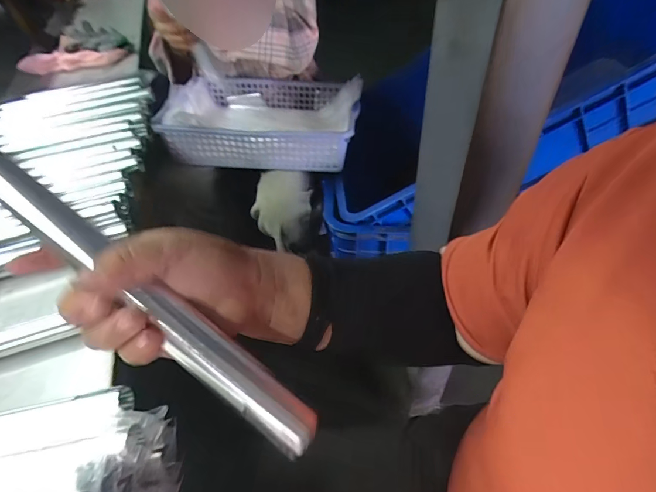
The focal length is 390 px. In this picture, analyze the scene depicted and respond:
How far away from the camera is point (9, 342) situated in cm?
41.3

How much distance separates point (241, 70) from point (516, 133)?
26.26 inches

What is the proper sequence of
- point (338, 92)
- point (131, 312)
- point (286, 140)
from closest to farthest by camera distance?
point (131, 312)
point (286, 140)
point (338, 92)

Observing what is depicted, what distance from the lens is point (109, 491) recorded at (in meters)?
0.267

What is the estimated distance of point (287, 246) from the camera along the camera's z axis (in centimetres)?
76.3

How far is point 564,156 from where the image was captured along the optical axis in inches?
23.05

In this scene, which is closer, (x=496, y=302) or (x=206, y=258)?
(x=206, y=258)

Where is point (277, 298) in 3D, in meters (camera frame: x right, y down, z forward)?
(-0.036, 0.037, 0.273)

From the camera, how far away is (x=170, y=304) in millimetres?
233

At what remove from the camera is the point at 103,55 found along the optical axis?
0.908m

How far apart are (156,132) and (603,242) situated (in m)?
0.688

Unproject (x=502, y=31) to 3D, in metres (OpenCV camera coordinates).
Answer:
(0.110, -0.136, 0.245)

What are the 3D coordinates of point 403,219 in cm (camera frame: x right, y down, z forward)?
(13.0, -4.6, 67.0)

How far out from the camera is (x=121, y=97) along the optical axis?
0.709 m

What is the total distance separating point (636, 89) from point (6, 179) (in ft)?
2.240

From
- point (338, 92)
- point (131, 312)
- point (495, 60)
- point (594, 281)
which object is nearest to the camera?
point (594, 281)

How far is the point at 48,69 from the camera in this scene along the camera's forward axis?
2.985ft

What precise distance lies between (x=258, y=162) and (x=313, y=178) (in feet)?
0.352

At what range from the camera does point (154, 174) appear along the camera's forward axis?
0.705m

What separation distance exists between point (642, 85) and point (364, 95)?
1.503 ft

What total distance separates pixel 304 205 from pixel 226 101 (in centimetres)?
34.2

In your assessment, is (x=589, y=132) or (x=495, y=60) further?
(x=589, y=132)

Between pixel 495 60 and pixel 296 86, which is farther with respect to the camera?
pixel 296 86
